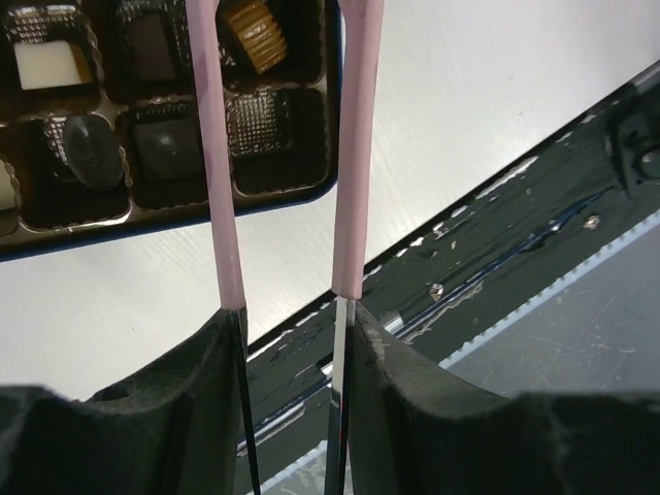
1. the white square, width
Edge to edge, the white square spans 0.020m.
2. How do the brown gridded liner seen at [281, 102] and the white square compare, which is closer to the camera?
Weighing the brown gridded liner seen at [281, 102] against the white square for camera distance, the nearer is the white square.
